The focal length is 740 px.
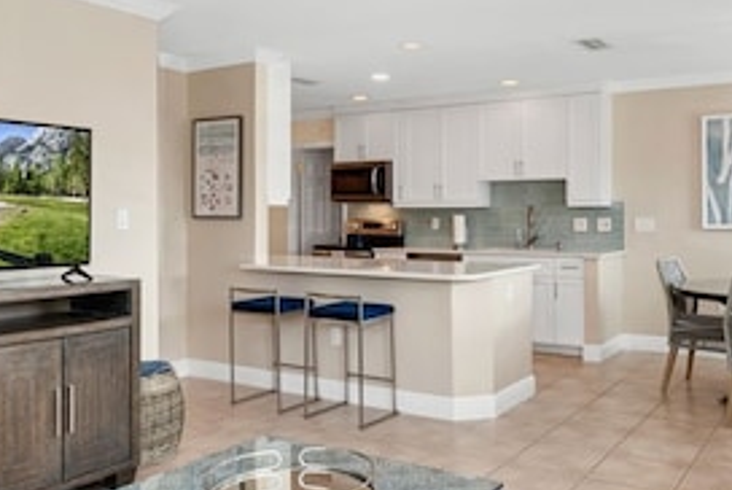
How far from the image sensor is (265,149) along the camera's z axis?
17.4 feet

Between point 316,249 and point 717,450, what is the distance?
5.15 m

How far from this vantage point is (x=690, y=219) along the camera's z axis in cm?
598

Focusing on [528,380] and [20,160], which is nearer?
[20,160]

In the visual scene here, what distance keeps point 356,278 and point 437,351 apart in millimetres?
724

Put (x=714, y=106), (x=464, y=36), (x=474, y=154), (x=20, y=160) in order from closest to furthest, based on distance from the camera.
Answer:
(x=20, y=160) → (x=464, y=36) → (x=714, y=106) → (x=474, y=154)

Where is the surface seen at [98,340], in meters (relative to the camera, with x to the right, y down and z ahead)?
(-1.12, 0.40, 3.31)

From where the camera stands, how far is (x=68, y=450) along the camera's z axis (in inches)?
126

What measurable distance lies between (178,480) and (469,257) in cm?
482

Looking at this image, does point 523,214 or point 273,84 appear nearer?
point 273,84

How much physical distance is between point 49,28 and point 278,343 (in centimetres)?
234

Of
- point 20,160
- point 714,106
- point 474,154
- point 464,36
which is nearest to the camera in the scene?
point 20,160

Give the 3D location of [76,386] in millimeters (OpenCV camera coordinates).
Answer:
(-1181, 582, 3231)

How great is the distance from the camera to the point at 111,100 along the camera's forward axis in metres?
3.94

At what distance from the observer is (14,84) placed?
3.54m

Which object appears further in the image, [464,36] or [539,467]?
[464,36]

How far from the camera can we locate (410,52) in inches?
207

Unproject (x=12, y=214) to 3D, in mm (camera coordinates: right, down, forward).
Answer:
(-1487, -138, 3316)

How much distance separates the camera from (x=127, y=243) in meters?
4.06

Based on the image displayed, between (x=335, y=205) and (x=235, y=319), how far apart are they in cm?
312

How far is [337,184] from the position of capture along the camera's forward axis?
7738mm

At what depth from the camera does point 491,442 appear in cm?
396

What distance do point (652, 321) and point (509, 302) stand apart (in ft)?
7.27
